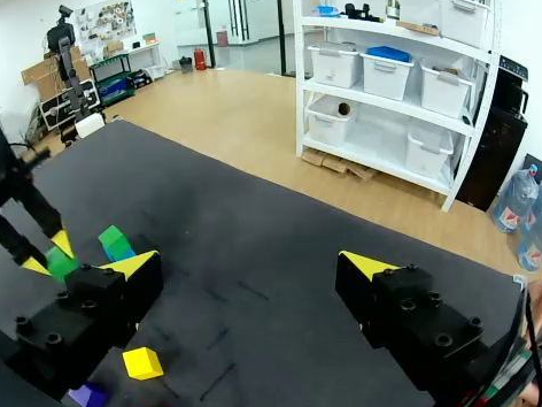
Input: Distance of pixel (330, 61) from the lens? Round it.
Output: 115 centimetres
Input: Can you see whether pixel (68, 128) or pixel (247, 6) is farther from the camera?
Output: pixel (247, 6)
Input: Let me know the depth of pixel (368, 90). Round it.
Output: 114 centimetres
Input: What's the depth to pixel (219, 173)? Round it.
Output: 46 centimetres
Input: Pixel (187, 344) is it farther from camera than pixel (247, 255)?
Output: no
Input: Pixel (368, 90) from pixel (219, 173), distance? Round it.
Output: 108 centimetres
